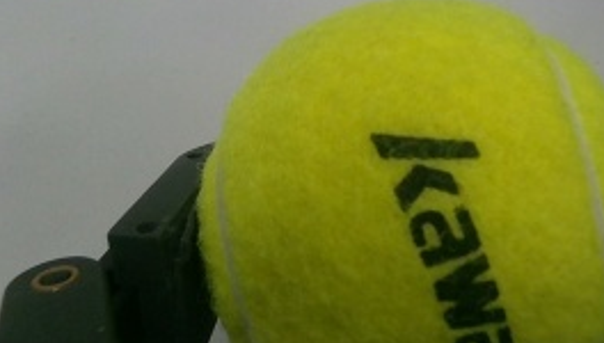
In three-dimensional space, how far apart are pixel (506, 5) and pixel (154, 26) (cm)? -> I get 13.5 cm.
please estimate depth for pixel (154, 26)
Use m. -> The depth is 0.165 m.
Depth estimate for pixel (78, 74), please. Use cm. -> Estimated at 15.7 cm.
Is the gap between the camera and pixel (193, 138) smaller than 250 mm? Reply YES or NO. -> YES
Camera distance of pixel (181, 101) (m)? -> That's 0.160 m.
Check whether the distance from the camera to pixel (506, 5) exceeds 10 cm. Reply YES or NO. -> YES
